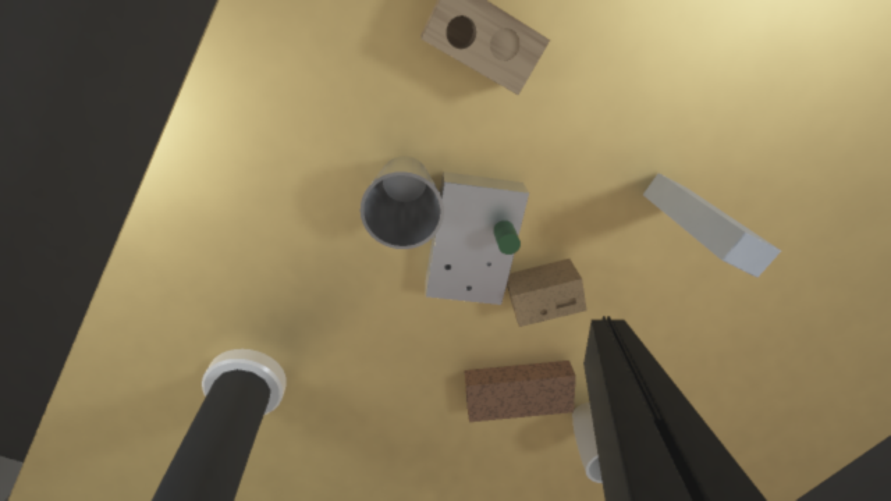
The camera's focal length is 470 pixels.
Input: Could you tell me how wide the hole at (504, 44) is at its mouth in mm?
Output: 23 mm
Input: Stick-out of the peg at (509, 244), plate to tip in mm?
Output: 32 mm
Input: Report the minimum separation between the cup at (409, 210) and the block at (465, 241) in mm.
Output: 8 mm
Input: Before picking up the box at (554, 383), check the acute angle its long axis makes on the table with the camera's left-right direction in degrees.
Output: 4°
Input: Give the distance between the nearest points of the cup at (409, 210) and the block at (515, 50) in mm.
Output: 90 mm
